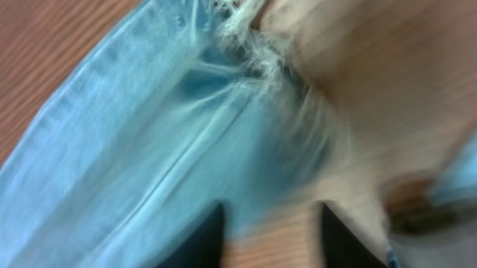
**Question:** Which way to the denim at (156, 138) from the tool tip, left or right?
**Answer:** left

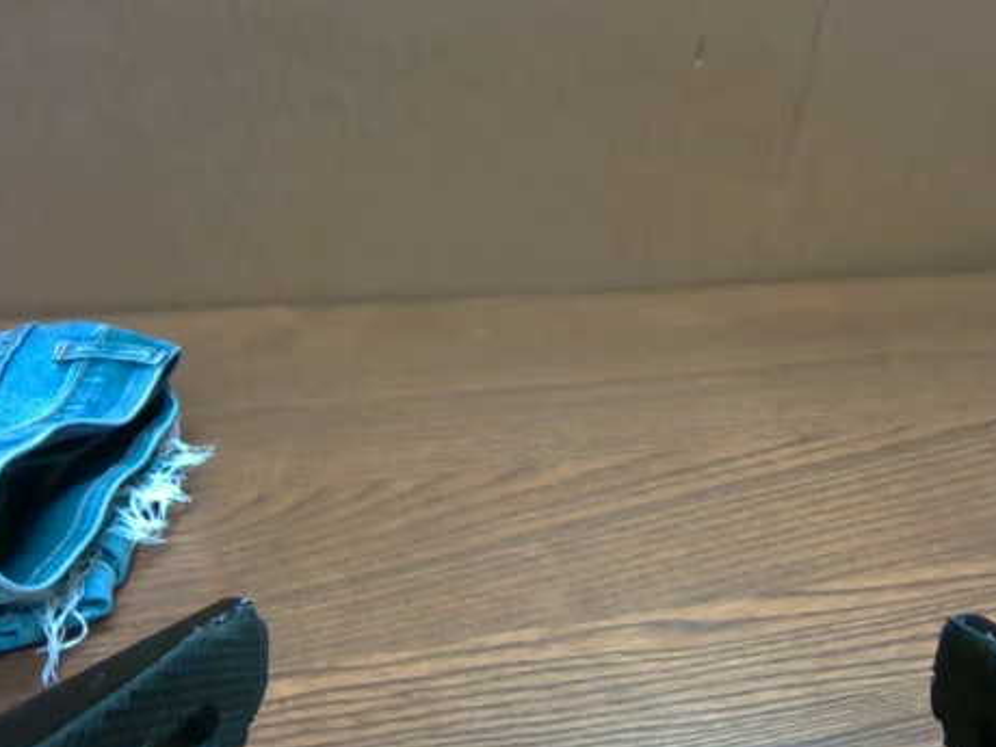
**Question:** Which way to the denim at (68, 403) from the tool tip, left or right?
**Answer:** left

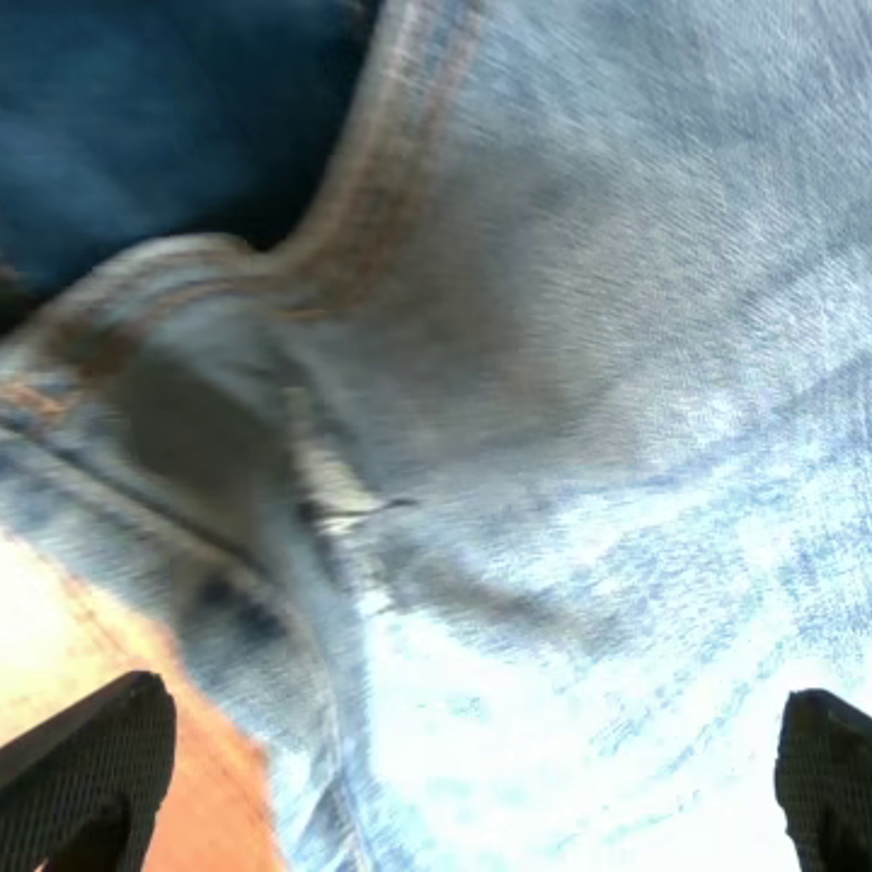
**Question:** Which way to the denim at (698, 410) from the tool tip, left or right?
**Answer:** right

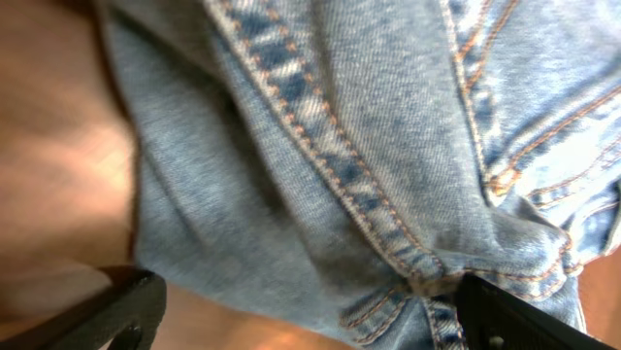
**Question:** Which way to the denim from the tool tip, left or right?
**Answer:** right

